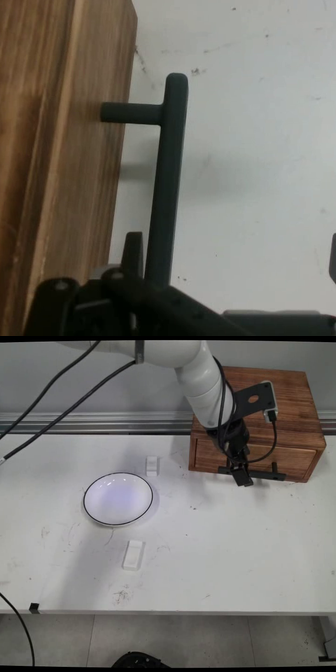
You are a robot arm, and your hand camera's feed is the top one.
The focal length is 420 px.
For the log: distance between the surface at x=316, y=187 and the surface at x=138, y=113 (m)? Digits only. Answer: 0.137
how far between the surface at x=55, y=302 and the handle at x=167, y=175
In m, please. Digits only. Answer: 0.146
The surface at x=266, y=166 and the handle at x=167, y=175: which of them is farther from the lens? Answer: surface at x=266, y=166
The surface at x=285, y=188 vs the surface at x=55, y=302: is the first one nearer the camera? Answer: No
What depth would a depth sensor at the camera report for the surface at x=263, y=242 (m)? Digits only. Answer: 0.300
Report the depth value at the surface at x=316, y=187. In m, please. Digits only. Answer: 0.303
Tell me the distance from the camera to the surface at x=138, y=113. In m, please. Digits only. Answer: 0.268
